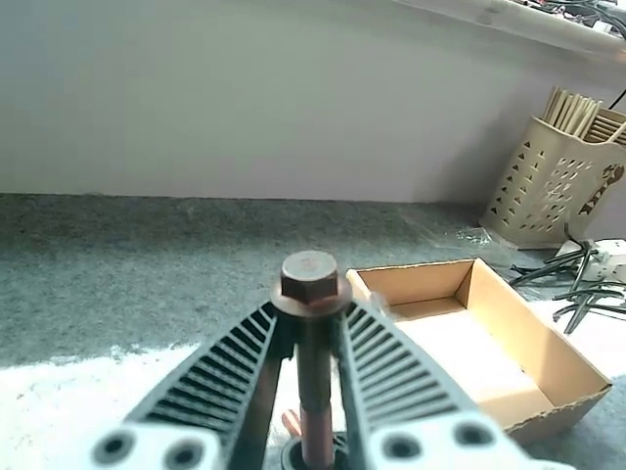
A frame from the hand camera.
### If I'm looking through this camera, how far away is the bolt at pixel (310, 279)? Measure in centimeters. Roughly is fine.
12 cm

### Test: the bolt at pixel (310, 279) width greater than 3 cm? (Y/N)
N

